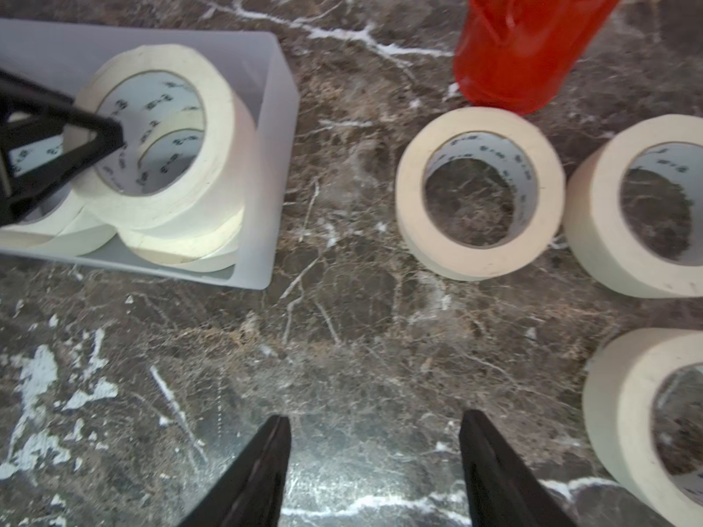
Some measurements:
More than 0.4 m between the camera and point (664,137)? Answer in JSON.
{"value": false}

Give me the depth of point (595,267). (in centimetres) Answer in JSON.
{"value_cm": 20.6}

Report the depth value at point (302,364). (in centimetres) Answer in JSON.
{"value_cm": 24.0}

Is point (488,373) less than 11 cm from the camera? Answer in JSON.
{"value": false}

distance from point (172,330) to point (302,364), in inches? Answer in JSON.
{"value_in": 4.5}

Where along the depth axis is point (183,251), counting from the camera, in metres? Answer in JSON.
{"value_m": 0.222}

